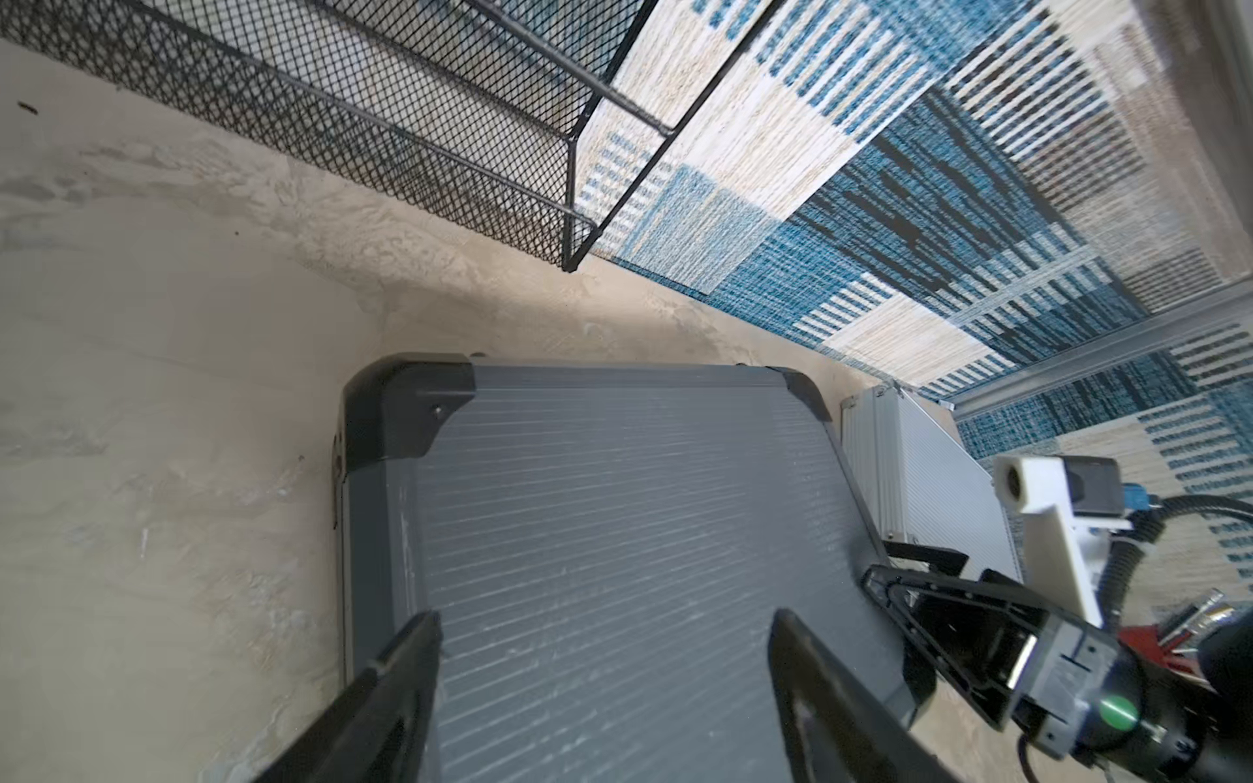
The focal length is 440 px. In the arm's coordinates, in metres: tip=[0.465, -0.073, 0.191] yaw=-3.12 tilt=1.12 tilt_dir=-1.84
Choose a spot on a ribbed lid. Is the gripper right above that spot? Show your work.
Ribbed lid: at (610, 515)
Spot straight below the gripper: (502, 647)
Offset right in the image: about 0.041 m
Offset up in the image: about 0.047 m
Image right, in the arm's axes = (cos(yaw), sin(yaw)) = (cos(-3.12), sin(-3.12)) = (-1.000, -0.022)
Image up, in the arm's axes = (-sin(yaw), cos(yaw)) = (0.022, -1.000)
Move = offset right * image right + offset up * image up = 0.041 * (-1.000, -0.022) + 0.047 * (0.022, -1.000) = (-0.040, -0.048) m
New position = tip + move = (0.465, -0.073) + (-0.040, -0.048) = (0.425, -0.121) m
Distance to move = sqrt((-0.040)^2 + (-0.048)^2) = 0.062 m
Lined up (within 0.02 m)? 0.062 >= 0.02, so no
